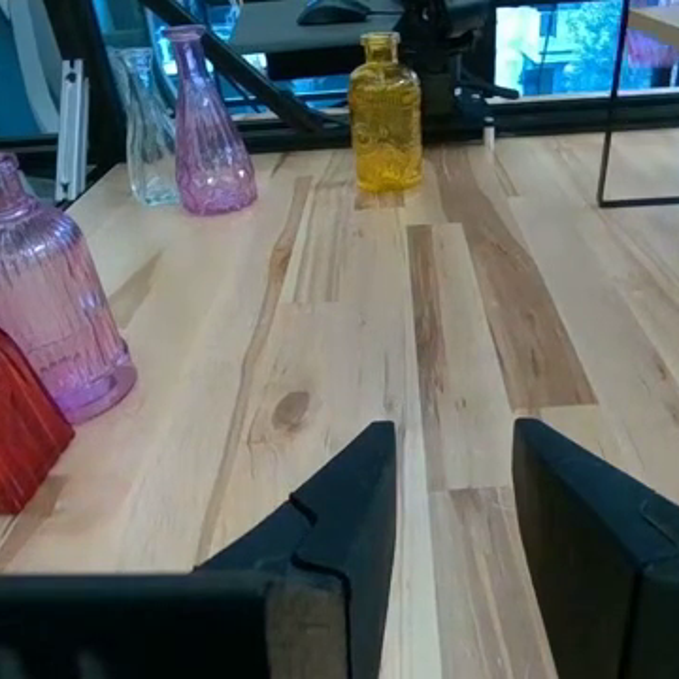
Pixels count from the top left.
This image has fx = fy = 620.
Input: Ignoring the half of the frame that the ribbed pink vase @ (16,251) is missing from, which half remains to look at, right or left?
Output: left
Input: Which half of the photo would you search to find the ribbed pink vase, left or right?
Output: left
